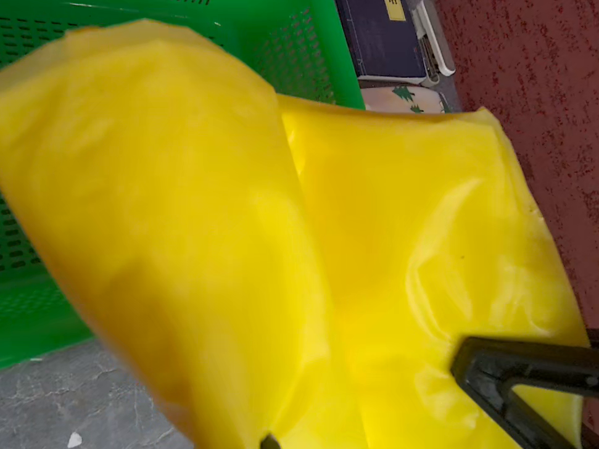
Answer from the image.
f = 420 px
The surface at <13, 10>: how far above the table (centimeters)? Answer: roughly 0.0cm
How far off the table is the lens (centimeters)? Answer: roughly 30.9cm
